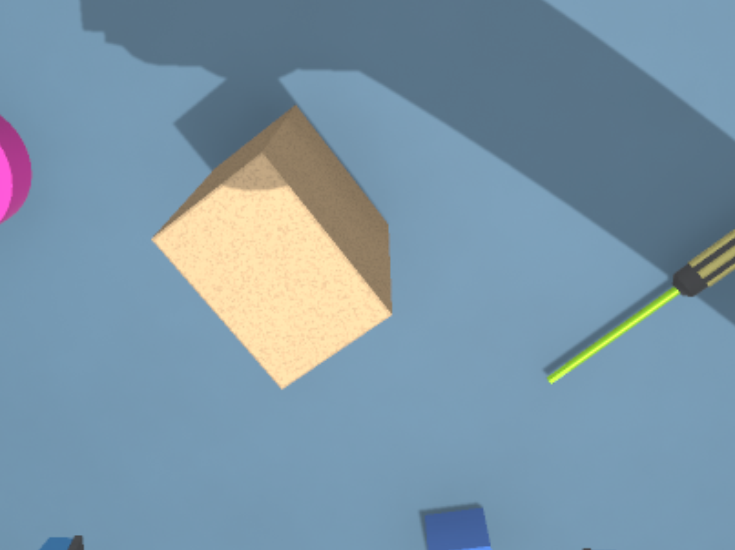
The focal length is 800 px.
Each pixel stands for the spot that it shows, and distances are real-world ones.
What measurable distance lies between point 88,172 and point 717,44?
10.00 inches

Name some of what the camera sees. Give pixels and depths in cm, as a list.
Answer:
- box (285, 250): 23.6 cm
- screwdriver (715, 263): 32.7 cm

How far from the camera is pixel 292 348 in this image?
0.247 m

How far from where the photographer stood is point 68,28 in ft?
1.019

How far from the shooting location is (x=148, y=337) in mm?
356

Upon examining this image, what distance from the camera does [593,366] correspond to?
14.06 inches

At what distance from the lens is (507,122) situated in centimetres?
32.1

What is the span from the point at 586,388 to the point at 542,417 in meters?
0.024

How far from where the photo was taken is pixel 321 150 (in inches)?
12.11

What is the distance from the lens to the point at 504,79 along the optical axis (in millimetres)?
316

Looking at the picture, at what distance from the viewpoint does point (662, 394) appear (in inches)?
14.22

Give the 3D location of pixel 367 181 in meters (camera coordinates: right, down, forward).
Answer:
(0.000, -0.039, 0.330)

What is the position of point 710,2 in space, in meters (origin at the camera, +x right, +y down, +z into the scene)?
(0.127, -0.102, 0.306)
